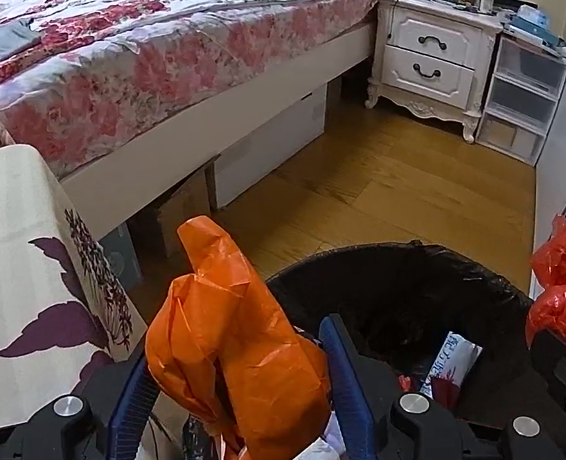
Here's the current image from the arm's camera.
1. Let me know the depth of the spot at pixel (414, 77).
a: 10.1 feet b: 5.2 feet
b
2. Find which of the spot at pixel (547, 172) and the spot at pixel (219, 155) lies farther from the camera.
a: the spot at pixel (219, 155) b: the spot at pixel (547, 172)
b
3. What's the distance to the spot at pixel (477, 381) from the camera position?
a: 0.3 feet b: 0.2 feet c: 1.0 feet d: 0.5 feet
c
4. From the camera's point of view, which is nearer: the spot at pixel (363, 74) or the spot at pixel (263, 166)?
a: the spot at pixel (363, 74) b: the spot at pixel (263, 166)
b
5. So how far is the spot at pixel (414, 77) from the spot at pixel (94, 397)?
a: 5.8 feet b: 2.9 feet c: 4.1 feet
a
